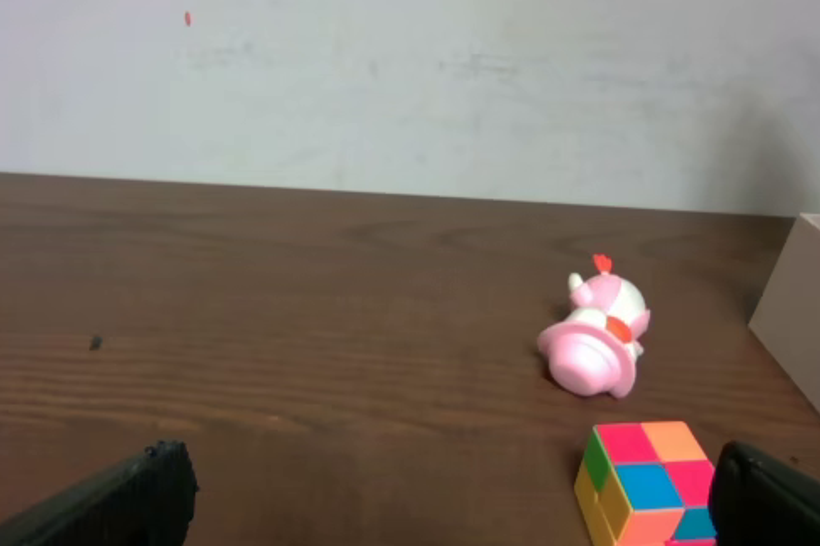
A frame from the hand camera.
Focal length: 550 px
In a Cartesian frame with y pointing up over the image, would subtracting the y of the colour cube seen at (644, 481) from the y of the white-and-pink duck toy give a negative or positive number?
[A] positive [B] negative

[A]

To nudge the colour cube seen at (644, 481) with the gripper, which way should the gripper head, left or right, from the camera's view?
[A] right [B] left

[A]

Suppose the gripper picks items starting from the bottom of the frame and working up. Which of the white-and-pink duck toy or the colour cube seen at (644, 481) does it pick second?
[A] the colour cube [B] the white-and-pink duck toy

[B]

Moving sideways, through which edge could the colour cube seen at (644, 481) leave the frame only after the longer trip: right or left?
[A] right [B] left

[B]

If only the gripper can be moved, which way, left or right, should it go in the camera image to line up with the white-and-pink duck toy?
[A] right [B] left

[A]

